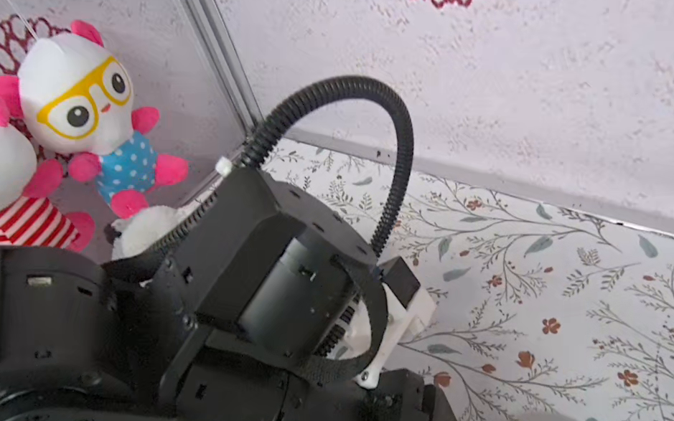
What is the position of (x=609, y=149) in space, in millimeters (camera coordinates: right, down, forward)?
(286, -59, 484)

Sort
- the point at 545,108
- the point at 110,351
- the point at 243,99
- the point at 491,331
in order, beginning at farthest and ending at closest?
1. the point at 243,99
2. the point at 545,108
3. the point at 491,331
4. the point at 110,351

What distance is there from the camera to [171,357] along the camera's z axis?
173mm

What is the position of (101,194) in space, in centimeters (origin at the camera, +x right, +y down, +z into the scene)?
(-28.6, -1.3, 64.7)

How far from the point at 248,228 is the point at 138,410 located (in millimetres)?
70

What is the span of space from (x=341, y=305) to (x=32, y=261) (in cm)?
11.1

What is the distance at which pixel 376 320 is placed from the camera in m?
0.211

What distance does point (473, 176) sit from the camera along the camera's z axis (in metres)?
0.580

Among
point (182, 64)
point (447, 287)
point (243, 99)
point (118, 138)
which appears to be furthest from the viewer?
point (243, 99)

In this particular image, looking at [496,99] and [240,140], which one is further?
[240,140]

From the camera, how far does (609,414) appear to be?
334mm

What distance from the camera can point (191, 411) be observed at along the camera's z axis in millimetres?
182

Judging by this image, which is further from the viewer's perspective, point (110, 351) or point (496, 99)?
point (496, 99)

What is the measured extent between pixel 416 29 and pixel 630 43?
8.64 inches

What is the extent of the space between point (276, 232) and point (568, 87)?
0.410m

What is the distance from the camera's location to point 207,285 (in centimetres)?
17.5

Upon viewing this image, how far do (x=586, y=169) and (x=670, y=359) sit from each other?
22.3 cm

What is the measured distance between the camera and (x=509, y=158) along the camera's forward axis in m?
0.569

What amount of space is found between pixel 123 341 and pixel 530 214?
43.8cm

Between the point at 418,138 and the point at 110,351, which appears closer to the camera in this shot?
the point at 110,351

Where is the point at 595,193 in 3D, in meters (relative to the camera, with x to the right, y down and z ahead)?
(0.291, -0.018, 0.516)

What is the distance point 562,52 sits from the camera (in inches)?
18.23

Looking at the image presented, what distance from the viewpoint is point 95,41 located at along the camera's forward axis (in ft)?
2.015
